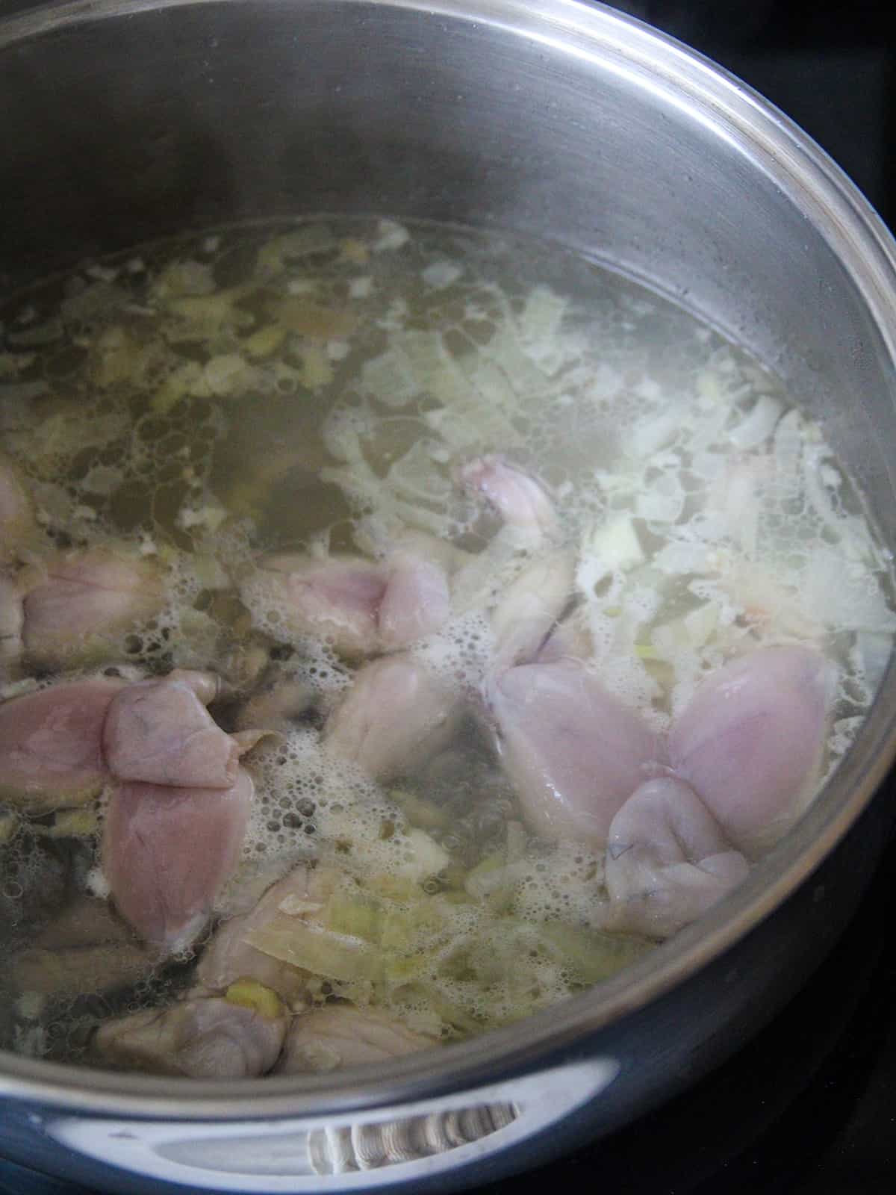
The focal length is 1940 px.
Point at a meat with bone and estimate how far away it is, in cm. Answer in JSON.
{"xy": [354, 599], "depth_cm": 52.6}
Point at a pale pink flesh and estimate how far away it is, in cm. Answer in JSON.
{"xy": [756, 741], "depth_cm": 48.6}
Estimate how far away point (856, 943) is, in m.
0.470
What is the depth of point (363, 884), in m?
0.480
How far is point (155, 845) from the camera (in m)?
0.479
